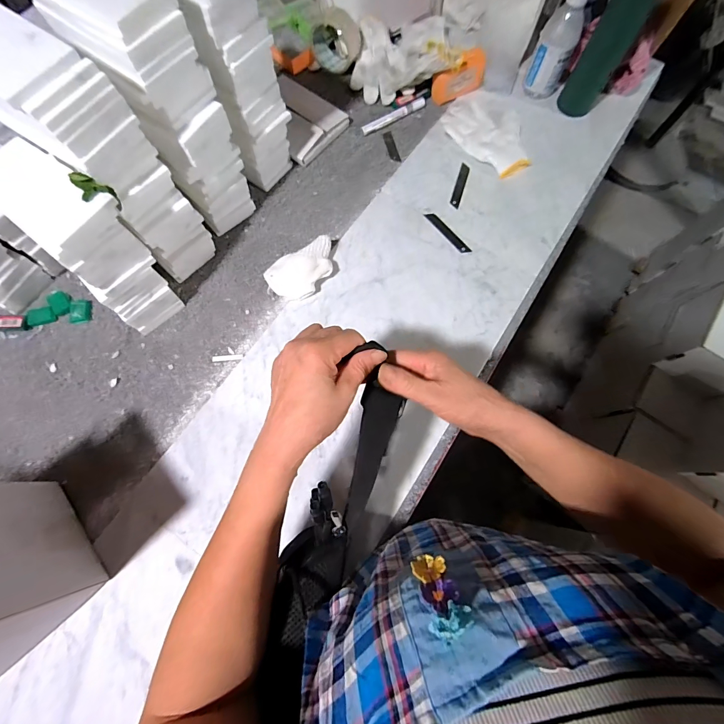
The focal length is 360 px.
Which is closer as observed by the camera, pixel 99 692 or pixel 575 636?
pixel 575 636

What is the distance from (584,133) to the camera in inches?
26.61

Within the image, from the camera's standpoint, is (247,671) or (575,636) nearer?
(575,636)

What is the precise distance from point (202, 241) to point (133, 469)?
35.1 cm

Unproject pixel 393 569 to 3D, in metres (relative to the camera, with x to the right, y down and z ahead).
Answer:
(0.025, 0.163, 0.280)

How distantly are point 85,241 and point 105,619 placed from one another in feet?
1.463

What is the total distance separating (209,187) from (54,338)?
0.340m

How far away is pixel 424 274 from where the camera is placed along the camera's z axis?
583 millimetres

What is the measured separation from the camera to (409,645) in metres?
0.196

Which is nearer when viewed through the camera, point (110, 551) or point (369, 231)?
point (110, 551)

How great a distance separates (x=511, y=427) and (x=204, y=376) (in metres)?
0.432

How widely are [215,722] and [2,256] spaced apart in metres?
0.632

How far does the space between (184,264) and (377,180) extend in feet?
1.202

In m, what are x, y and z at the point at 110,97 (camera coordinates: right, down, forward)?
(-0.250, -0.262, 0.353)

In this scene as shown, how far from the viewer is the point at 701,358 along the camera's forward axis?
81.1 centimetres

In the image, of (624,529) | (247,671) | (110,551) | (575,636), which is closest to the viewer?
(575,636)

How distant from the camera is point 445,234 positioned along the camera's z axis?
1.994 feet

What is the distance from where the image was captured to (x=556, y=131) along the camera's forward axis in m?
0.679

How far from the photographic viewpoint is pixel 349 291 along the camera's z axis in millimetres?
570

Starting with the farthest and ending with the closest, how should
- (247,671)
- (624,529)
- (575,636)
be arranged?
(624,529), (247,671), (575,636)

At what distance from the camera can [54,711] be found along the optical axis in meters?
0.406

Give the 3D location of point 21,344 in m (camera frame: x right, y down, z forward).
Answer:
(-0.525, -0.027, 0.549)

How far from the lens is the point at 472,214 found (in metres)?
0.626
